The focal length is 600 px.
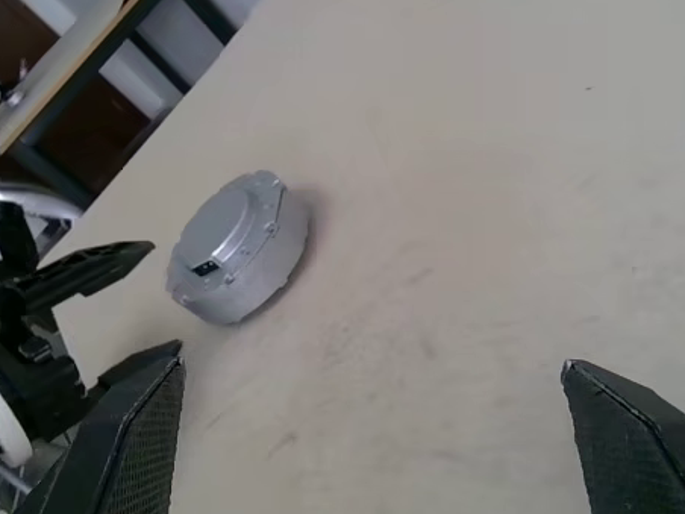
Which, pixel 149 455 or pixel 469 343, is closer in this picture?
pixel 149 455

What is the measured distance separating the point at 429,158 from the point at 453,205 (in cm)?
4.2

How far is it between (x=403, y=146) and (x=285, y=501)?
188 mm

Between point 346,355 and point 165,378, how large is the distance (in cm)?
16.9

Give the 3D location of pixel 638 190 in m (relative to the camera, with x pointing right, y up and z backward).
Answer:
(0.101, 0.023, -0.212)

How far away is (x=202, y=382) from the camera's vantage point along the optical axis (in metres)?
0.309

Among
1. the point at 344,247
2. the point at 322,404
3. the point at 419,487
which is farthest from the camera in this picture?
the point at 344,247

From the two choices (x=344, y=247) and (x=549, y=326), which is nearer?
(x=549, y=326)

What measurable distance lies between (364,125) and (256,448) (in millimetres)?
201

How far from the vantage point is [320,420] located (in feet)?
0.787

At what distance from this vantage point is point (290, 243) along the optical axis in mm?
314

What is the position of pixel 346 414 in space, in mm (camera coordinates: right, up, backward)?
(2, -62, -233)

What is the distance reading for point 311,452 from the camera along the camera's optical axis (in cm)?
23.2

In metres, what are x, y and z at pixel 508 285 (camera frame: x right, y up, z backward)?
(0.060, -0.011, -0.223)

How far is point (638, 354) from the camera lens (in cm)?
17.6

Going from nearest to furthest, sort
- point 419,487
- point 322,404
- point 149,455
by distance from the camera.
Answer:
point 149,455 < point 419,487 < point 322,404

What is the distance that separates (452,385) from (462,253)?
2.37 inches

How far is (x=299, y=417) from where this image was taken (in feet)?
0.814

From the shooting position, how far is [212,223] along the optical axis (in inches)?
12.86

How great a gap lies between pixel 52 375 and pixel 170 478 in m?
0.209

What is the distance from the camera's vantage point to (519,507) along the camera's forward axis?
17.0 cm

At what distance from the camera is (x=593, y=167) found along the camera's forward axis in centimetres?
23.1

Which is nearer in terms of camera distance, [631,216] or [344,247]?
[631,216]
